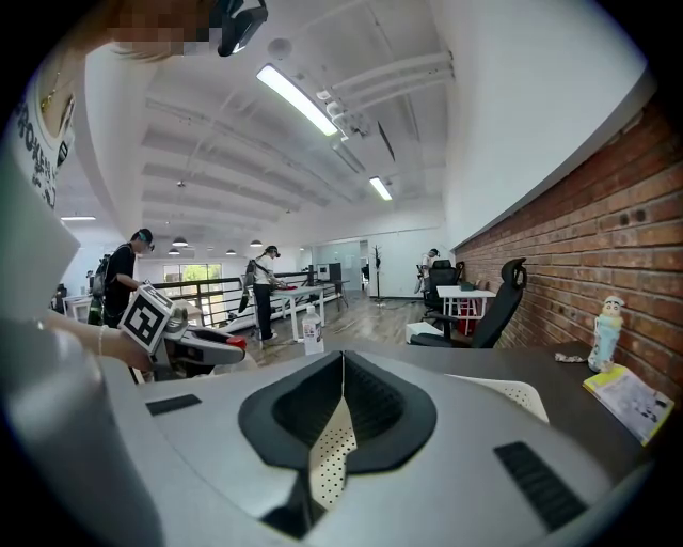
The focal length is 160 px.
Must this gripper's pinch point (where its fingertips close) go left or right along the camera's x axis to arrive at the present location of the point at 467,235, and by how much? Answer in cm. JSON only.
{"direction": "right", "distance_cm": 174.5}

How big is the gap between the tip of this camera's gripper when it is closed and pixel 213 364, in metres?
0.217

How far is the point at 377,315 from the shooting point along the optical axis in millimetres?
3507

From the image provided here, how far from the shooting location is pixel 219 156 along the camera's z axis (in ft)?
7.839

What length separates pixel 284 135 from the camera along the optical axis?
223.4 cm

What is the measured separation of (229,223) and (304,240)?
289.9 centimetres

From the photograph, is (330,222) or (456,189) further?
(330,222)

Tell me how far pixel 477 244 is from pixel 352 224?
4.090 meters

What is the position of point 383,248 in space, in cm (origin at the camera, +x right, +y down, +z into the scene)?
(127.2, -75.1, 500.0)

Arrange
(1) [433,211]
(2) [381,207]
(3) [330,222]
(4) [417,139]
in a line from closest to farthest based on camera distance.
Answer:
(4) [417,139], (1) [433,211], (2) [381,207], (3) [330,222]

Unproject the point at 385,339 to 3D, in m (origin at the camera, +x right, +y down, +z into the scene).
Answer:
(0.638, 1.020, 2.291)

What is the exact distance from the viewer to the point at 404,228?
462.4cm

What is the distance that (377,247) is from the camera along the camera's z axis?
5092 millimetres

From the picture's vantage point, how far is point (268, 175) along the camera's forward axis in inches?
138.52

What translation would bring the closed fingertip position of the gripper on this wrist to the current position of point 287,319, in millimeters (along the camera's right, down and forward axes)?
(-1274, 1044, 3373)

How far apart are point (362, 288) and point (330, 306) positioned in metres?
1.314

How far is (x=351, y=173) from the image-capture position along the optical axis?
146.32 inches

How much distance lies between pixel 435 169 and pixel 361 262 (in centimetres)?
346.1

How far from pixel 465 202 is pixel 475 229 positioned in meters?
0.525

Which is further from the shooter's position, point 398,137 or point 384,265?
point 384,265

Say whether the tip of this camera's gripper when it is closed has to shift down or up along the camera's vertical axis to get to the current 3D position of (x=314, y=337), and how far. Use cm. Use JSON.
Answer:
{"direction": "down", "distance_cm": 18.8}

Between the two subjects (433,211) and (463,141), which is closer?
(463,141)

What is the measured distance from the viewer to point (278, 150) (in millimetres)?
2612

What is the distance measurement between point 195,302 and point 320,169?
163.55 inches

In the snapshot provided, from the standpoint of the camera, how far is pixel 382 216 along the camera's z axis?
4.947 meters

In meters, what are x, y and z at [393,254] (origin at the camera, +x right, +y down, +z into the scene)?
(1.540, -0.534, 4.854)

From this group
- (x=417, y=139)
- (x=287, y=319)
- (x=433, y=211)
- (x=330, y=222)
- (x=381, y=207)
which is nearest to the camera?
(x=417, y=139)
